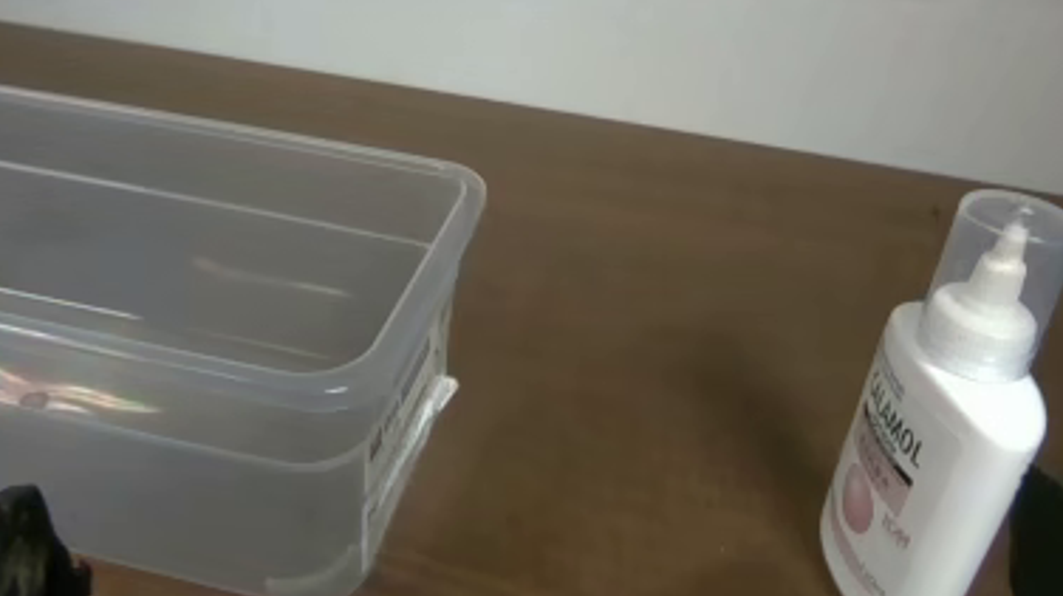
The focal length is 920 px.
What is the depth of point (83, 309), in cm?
40.6
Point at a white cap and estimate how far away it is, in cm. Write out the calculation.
Position in the image: (1019, 235)
Edges: (966, 373), (1029, 198)
Size in the image = √((1029 - 966)² + (373 - 198)²) = 186 px
True size ≈ 5.0 cm
Depth = focal length · true size / size in the image = 920 · 5.0 / 186 = 24.7 cm
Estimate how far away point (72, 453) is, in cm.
26.9
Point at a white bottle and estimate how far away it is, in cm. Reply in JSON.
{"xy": [948, 427], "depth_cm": 24.1}
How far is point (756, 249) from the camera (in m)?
0.49
